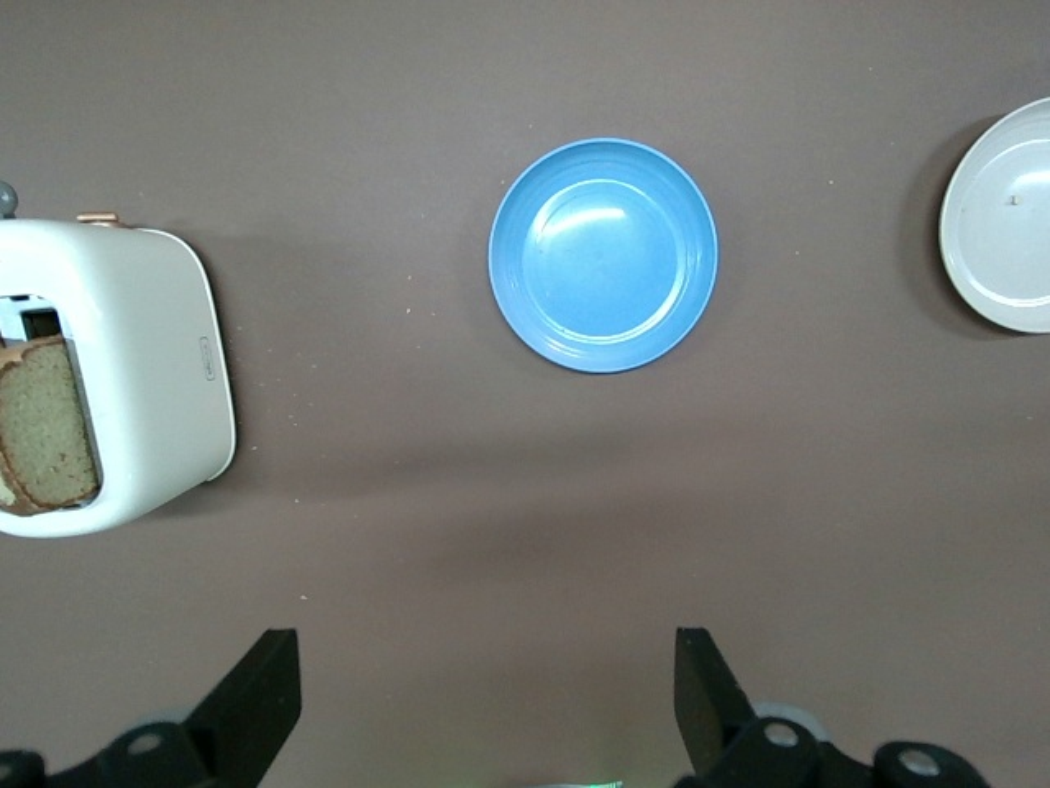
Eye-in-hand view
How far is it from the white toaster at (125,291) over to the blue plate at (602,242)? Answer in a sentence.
distance from the white toaster at (125,291) to the blue plate at (602,242) is roughly 0.37 m

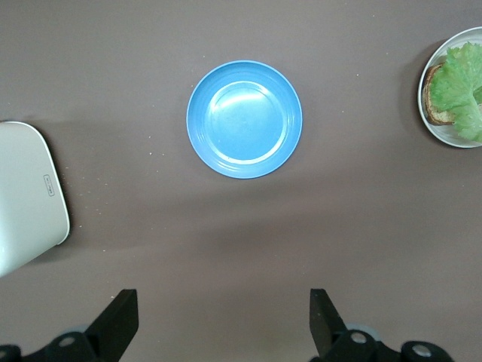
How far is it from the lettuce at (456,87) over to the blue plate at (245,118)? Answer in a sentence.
distance from the lettuce at (456,87) to the blue plate at (245,118) is roughly 0.35 m

